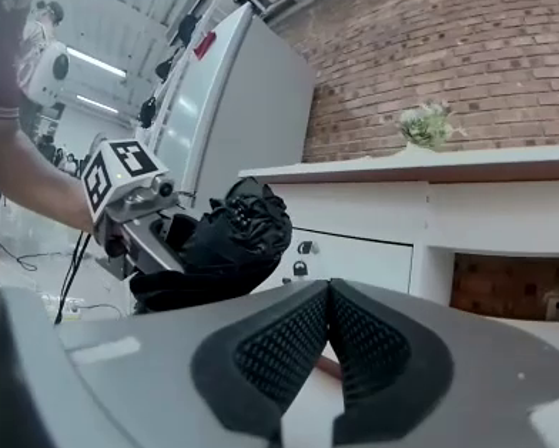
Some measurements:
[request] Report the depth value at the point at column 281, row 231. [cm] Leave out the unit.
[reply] 20.0
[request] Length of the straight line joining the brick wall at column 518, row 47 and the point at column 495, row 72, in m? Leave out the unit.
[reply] 0.169
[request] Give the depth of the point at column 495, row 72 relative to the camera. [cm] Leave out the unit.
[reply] 41.6
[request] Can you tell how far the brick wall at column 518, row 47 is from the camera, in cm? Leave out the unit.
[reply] 31.9
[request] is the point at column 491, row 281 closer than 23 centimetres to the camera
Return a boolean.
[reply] false
